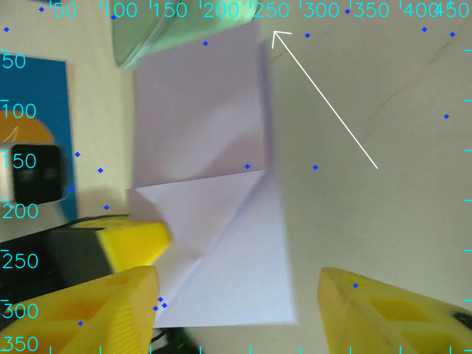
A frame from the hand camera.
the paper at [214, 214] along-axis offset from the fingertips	7 cm
